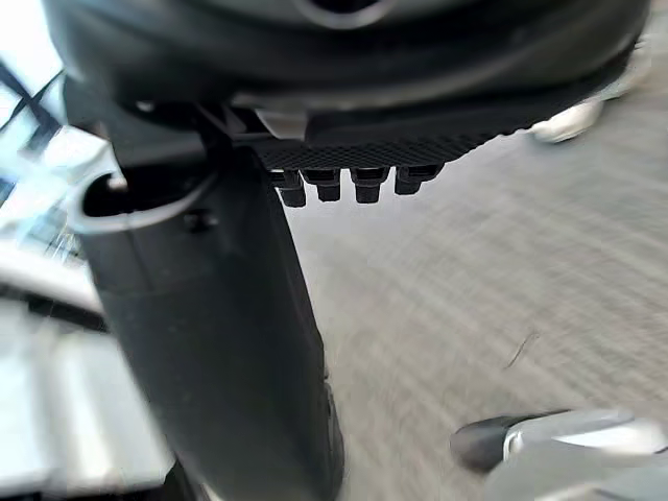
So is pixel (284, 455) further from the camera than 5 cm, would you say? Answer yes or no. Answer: yes
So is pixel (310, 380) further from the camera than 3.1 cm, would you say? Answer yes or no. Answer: yes
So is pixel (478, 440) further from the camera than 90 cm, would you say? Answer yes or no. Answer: no
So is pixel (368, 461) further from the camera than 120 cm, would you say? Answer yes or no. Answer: no
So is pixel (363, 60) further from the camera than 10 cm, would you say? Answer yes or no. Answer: no
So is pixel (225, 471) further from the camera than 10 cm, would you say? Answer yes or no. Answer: no
